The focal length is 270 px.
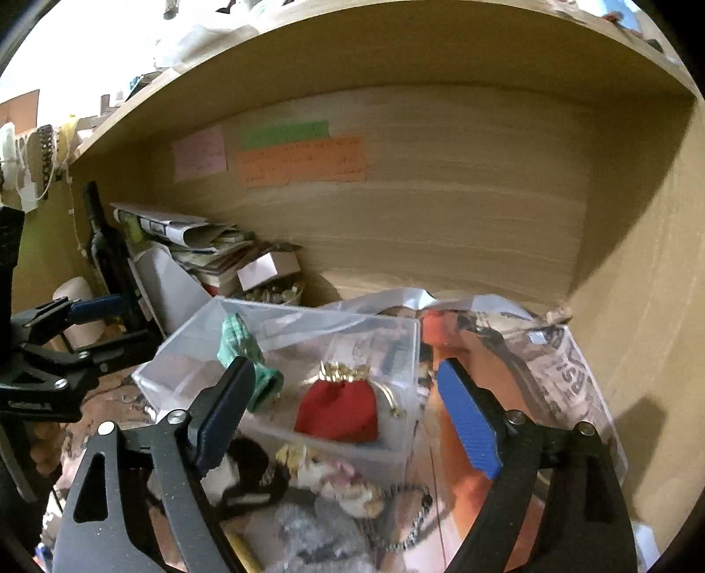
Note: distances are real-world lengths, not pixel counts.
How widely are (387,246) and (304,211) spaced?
13.4 cm

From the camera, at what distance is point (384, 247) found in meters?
0.38

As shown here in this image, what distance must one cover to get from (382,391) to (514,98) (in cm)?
38.0

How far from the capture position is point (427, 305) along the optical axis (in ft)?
1.29

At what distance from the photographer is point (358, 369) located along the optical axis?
0.941ft

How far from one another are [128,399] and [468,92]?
580 mm

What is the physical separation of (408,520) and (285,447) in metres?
0.12

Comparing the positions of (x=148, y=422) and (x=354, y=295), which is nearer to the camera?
(x=148, y=422)

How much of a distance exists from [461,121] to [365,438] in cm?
36.3

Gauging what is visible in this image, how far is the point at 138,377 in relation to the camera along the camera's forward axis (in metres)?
0.20

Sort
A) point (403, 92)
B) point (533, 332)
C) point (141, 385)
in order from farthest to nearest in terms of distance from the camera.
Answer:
point (533, 332) > point (403, 92) > point (141, 385)

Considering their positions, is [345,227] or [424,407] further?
[345,227]

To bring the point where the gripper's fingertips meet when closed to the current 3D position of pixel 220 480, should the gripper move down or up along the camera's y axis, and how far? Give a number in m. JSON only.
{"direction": "down", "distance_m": 0.091}

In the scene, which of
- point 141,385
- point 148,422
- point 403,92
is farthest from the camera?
point 403,92

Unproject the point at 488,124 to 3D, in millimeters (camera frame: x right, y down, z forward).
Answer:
(173, -204, 250)

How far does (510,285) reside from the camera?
1.115 feet

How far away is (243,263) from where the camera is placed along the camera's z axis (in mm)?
379

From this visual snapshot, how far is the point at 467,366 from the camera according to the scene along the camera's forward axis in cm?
29.8

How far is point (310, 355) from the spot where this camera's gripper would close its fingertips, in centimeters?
21.9

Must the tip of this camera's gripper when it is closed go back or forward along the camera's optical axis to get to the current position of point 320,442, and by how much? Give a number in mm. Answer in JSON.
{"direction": "forward", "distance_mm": 28}

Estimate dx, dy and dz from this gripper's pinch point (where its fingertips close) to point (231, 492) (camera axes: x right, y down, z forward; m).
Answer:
(-0.078, 0.097, 0.005)

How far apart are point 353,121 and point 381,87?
0.199 feet

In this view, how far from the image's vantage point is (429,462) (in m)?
0.20

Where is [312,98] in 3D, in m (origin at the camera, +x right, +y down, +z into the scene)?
(-0.045, -0.265, 0.303)

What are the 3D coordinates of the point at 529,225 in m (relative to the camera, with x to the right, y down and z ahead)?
(0.242, -0.087, 0.291)

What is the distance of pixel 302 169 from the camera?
1.189ft

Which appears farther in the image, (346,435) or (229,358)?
(229,358)
